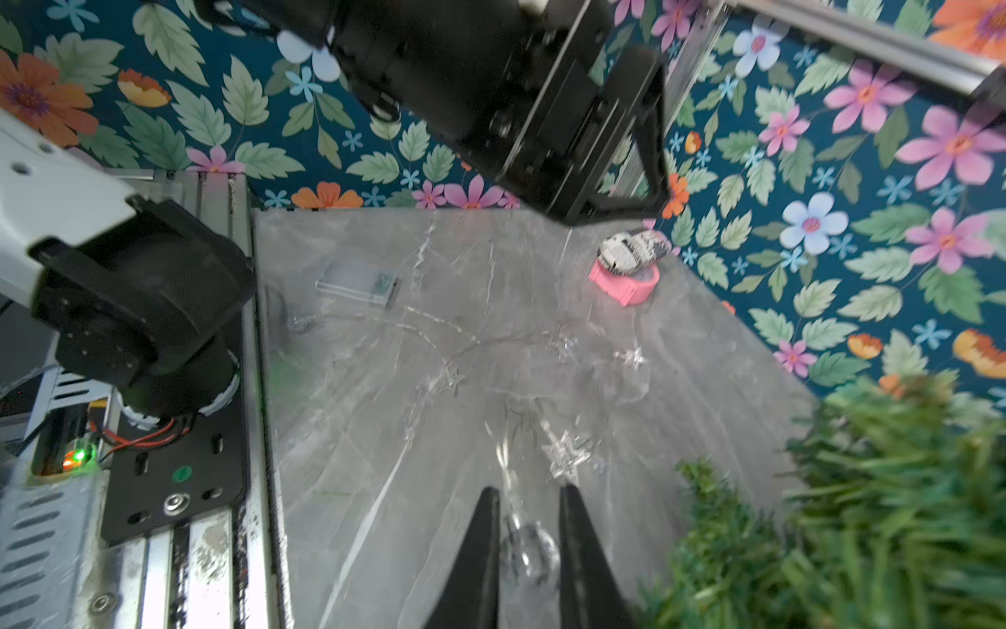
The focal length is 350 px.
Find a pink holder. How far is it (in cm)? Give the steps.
Pixel: (630, 289)
Opposite edges: (595, 283), (654, 286)
Size in the image = √((654 − 595)² + (286 − 283)²) = 59 px
True size ≈ 9.1 cm
Distance = focal length × true size / size in the image = 350 × 9.1 / 59 = 54.0 cm
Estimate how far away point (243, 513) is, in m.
0.25
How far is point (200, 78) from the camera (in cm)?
40.2
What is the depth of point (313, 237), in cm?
45.2
